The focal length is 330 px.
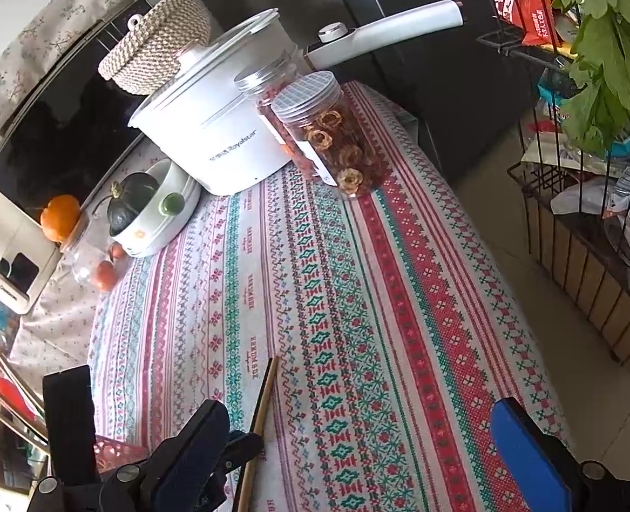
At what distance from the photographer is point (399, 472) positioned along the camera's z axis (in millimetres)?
165

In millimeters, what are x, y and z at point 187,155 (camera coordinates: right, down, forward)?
(-161, -129, 382)

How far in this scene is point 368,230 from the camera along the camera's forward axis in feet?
0.961

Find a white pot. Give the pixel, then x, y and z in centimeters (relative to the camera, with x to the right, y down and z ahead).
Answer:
(218, 134), at (-11.1, -13.9, 34.9)

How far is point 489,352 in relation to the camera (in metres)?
0.176

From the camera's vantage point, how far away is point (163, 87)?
38.9 cm

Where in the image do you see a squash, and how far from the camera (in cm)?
[133, 197], 43.9 cm

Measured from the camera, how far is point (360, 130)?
0.931 ft

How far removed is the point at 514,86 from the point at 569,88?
1.785 ft

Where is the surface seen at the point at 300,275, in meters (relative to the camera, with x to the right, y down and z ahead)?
(-0.013, 0.018, 0.305)

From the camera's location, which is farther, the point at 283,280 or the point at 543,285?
the point at 543,285

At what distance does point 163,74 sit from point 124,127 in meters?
0.244

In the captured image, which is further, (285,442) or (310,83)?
(310,83)

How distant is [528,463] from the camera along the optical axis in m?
0.065

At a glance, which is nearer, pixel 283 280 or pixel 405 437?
pixel 405 437

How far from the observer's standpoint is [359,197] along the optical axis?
326mm

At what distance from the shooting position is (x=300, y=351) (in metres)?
0.257

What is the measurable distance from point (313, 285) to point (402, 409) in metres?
0.135

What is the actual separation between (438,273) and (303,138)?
15.9 cm
